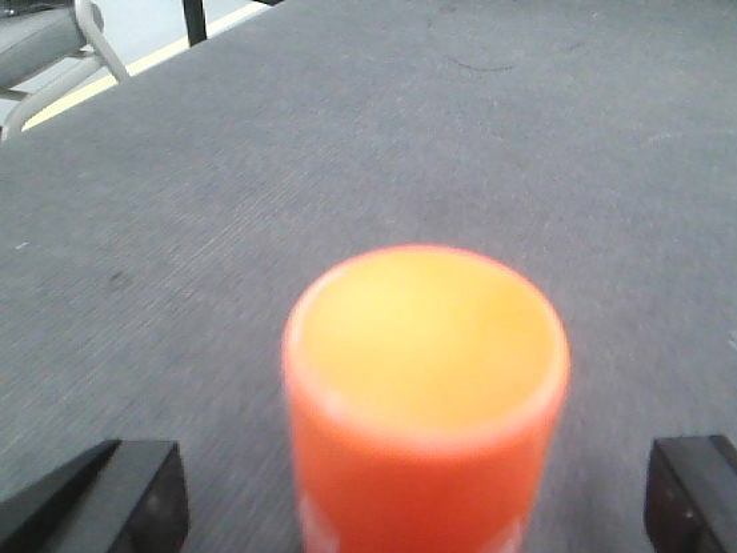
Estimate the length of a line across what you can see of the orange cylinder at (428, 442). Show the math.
Physical size ≈ 3.6 cm
Edge pixels: (292, 442), (548, 442)
Size in the image = 548 - 292 = 256 px
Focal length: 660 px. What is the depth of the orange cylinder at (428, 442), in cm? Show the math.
Depth = focal length × physical size / size in the image = 660 × 3.6 / 256 = 9.3 cm
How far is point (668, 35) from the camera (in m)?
0.355
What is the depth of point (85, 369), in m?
0.167
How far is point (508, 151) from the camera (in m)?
0.261
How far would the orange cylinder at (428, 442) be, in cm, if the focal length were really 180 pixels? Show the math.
Depth = focal length × physical size / size in the image = 180 × 3.6 / 256 = 2.5 cm
